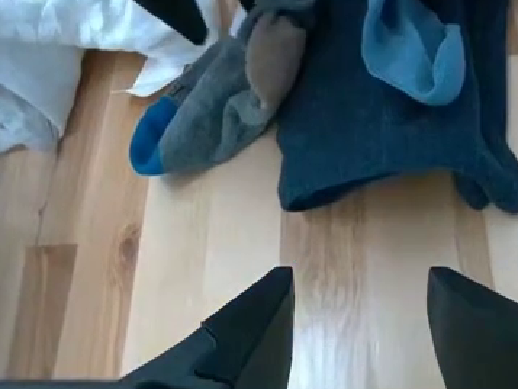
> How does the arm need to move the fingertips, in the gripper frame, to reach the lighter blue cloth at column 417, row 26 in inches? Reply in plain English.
The end effector reaches the lighter blue cloth at column 417, row 26 with its fingertips after moving 1.3in right, 2.4in up and 4.6in forward.
